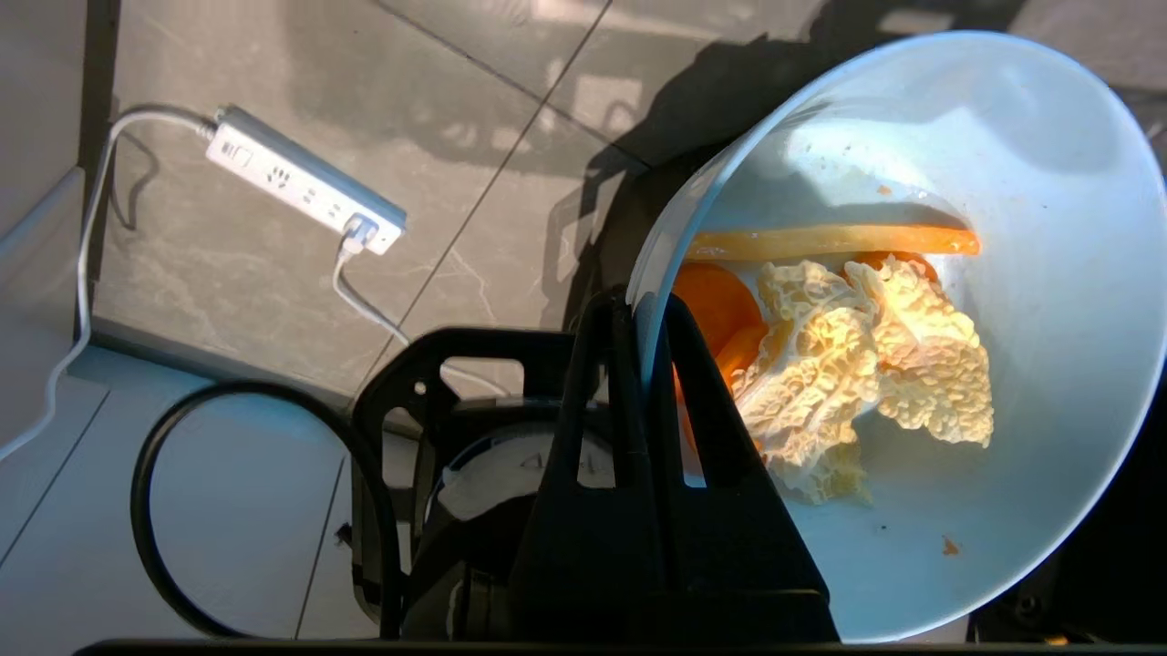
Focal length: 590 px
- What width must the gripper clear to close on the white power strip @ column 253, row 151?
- 61 millimeters
